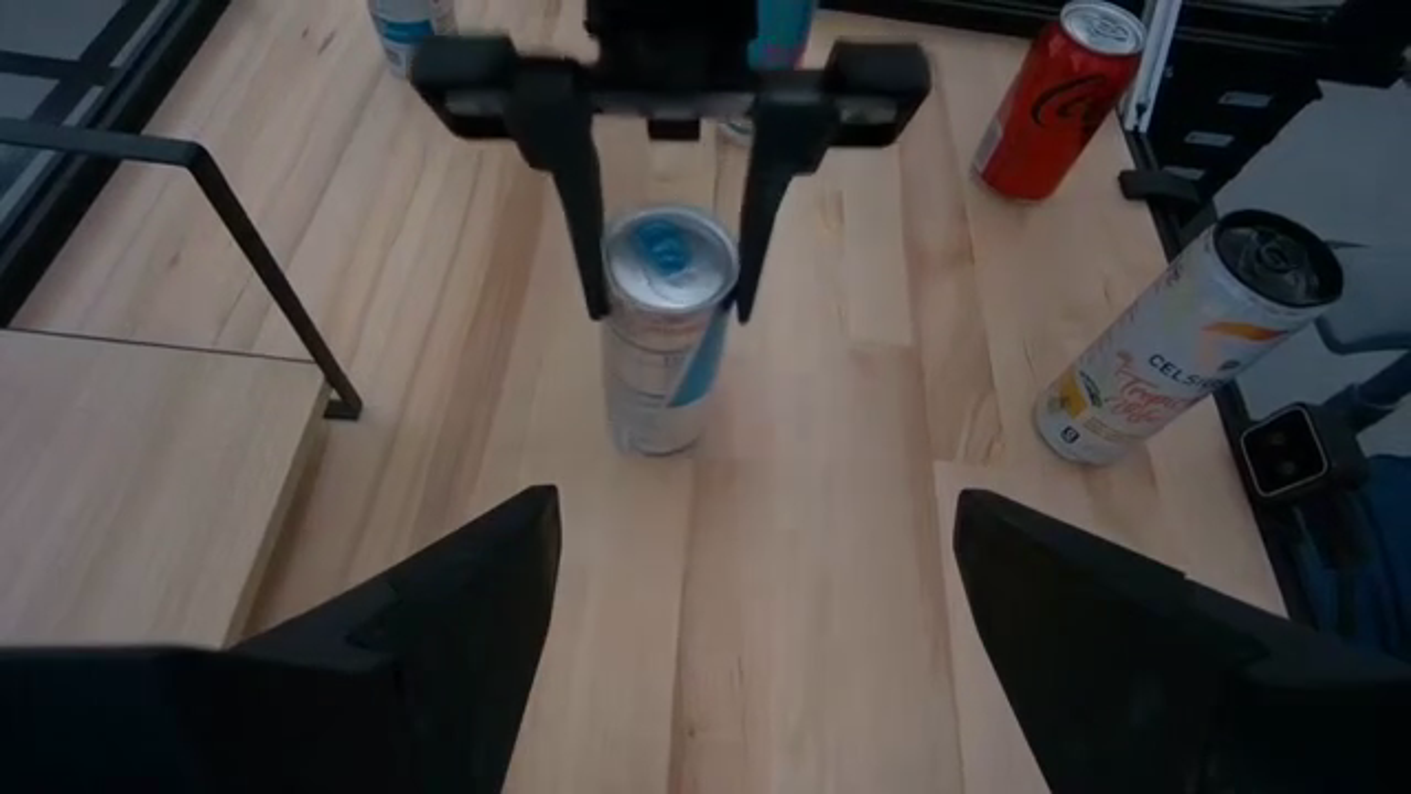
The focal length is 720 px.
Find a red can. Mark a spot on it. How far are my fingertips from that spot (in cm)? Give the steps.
Where the fingertips would meet: at (776, 529), depth ≈ 11.0 cm
Red can: at (1074, 76), depth ≈ 44.8 cm
Ahead = object depth − fingertip depth = 44.8 − 11.0 = 33.8 cm
Right of the fingertips ≈ 22.1 cm
Down from the fingertips ≈ -22.7 cm
Total distance = √(ahead² + right² + down²) = √(33.8² + 22.1² + (-22.7)²) = 46.3 cm
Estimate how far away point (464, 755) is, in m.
0.071
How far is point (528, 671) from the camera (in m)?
0.090
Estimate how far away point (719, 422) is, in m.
0.413
